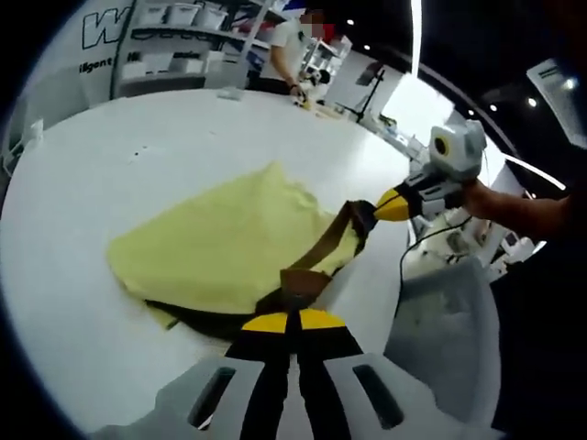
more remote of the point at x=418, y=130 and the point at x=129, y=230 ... the point at x=418, y=130
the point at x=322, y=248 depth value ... 7.6 in
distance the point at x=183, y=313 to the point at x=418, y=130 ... 220.0 in
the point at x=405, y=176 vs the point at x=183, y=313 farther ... the point at x=405, y=176
